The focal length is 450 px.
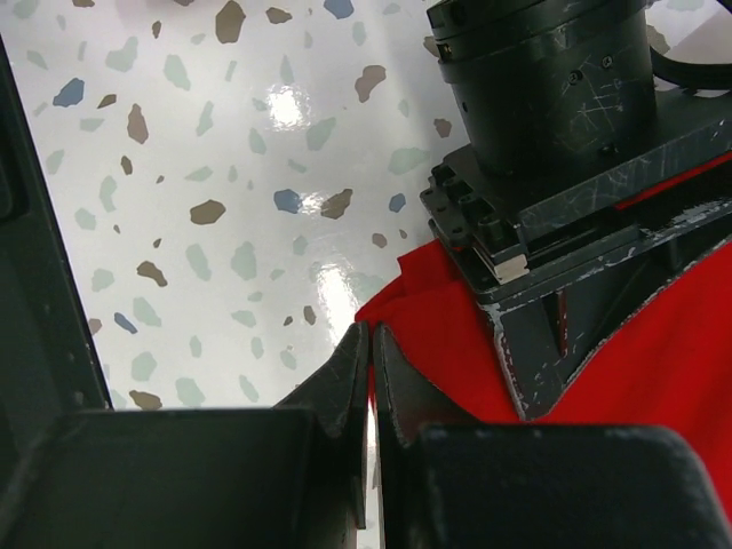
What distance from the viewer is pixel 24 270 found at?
0.256 m

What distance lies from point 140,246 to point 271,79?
116mm

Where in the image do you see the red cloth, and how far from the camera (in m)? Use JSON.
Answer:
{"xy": [435, 320], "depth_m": 0.148}

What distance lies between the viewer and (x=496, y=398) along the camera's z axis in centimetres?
16.0

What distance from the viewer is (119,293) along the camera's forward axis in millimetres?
253

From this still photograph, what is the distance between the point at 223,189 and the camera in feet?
0.783

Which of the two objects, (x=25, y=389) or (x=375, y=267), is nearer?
(x=375, y=267)

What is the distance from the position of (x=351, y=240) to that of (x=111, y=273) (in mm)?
140

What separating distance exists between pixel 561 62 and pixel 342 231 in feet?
0.452

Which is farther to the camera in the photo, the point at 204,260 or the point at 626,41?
the point at 204,260

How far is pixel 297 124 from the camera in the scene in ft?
0.755

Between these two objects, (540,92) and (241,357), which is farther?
(241,357)

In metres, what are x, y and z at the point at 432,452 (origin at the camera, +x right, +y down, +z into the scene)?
(0.004, 0.012, 0.032)

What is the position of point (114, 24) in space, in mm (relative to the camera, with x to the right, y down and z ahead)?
(-140, -138, 239)

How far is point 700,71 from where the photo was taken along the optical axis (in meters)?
0.132

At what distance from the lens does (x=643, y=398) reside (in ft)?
0.655

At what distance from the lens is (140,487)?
3.0 cm
